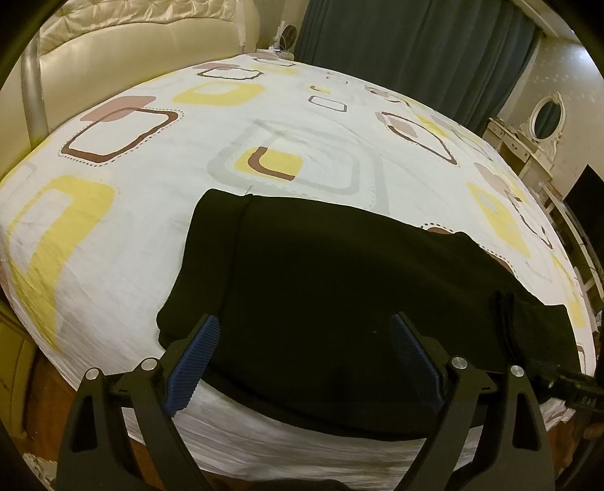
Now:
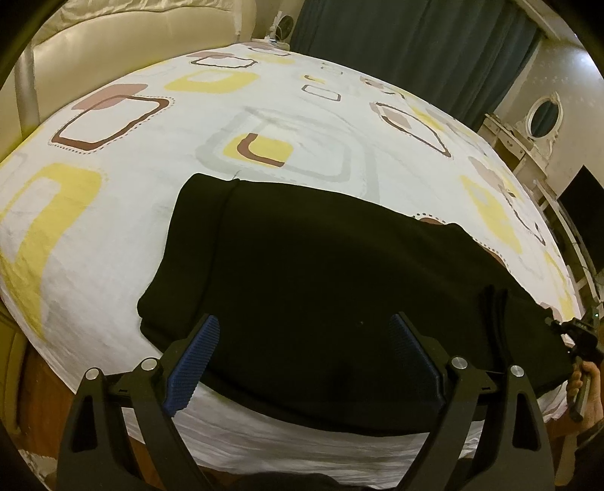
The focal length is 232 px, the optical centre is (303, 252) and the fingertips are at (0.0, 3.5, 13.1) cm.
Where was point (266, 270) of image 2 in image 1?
[282, 283]
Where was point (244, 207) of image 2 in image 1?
[259, 222]
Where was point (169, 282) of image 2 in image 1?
[189, 294]
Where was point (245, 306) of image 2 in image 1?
[261, 317]
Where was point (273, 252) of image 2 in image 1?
[288, 266]
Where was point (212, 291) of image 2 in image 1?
[230, 303]
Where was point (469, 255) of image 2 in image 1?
[477, 262]
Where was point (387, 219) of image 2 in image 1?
[397, 230]
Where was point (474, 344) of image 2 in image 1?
[486, 350]
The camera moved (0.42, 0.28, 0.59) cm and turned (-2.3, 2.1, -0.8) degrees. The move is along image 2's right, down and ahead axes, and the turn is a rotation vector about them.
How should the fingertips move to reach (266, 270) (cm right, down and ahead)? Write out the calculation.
Match in image 1: (282, 283)
Lens distortion: small
Without the rotation = (282, 283) rotated by (2.3, -2.1, 0.8) degrees = (273, 273)
Disparity in x = 273 - 266 = 7 px, too small to triangulate
Depth by eye ≈ 15.3 cm
Right of the camera = (x - centre x) × depth / focal length = (266 - 303) × 15.3 / 232 = -2.4 cm
Down from the camera = (y - centre y) × depth / focal length = (270 - 252) × 15.3 / 232 = 1.2 cm
Offset = (right, down, depth) - fingertips = (-2.4, 1.2, 15.3) - (0.0, 3.5, 13.1) = (-2.4, -2.3, 2.2) cm
Between the fingers? no
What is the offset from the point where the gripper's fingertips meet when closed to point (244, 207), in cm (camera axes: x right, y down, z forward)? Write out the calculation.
Match in image 1: (259, 222)
Lens distortion: small
Without the rotation = (259, 222) rotated by (2.3, -2.1, 0.8) degrees = (250, 212)
Disparity in x = 250 - 244 = 6 px, too small to triangulate
Depth by eye ≈ 16.5 cm
Right of the camera ≈ -4.4 cm
Down from the camera ≈ -3.3 cm
Offset = (right, down, depth) - fingertips = (-4.4, -3.3, 16.5) - (0.0, 3.5, 13.1) = (-4.4, -6.8, 3.4) cm
Between the fingers? no
